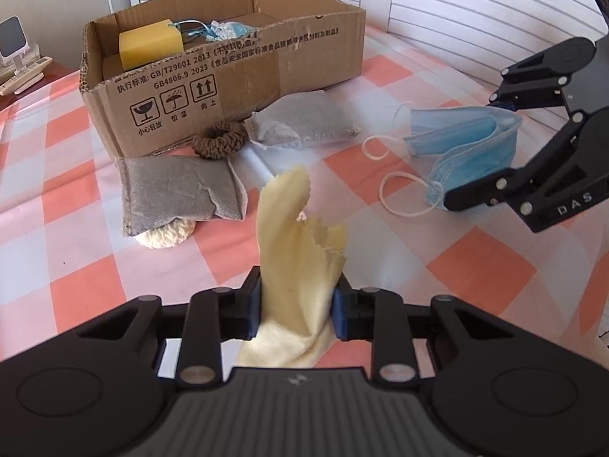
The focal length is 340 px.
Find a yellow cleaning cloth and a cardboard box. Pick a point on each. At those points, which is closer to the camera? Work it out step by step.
Yellow cleaning cloth: at (302, 259), depth ≈ 13.2 cm
Cardboard box: at (307, 41), depth ≈ 26.5 cm
Depths: 13.2 < 26.5
Answer: yellow cleaning cloth
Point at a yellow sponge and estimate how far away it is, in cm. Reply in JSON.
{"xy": [150, 43], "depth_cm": 30.7}
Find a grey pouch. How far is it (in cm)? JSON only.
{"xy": [163, 189], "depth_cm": 19.9}
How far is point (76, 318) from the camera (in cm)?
16.5
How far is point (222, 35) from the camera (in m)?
0.333
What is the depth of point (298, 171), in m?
0.154
